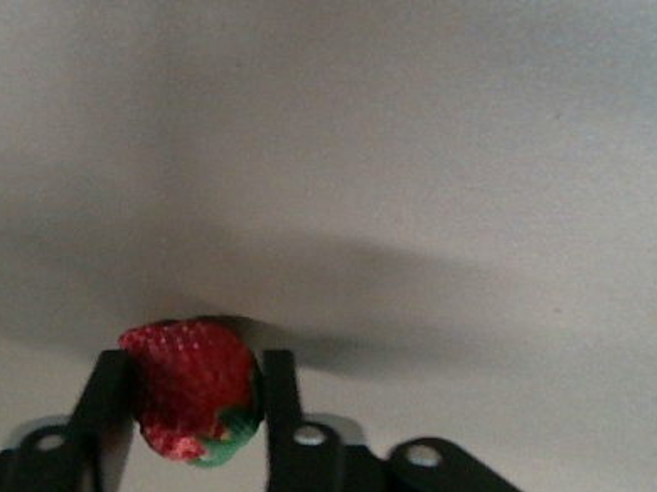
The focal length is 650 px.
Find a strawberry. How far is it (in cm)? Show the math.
Position in the image: (199, 379)
Edge pixels: (180, 320), (214, 466)
Apparent span = √((214 - 180)² + (466 - 320)²) = 150 px
True span ≈ 3.3 cm
Distance = focal length · true span / apparent span = 650 · 3.3 / 150 = 14.3 cm
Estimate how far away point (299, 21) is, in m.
0.13
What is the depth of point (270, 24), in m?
0.13
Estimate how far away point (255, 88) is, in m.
0.14
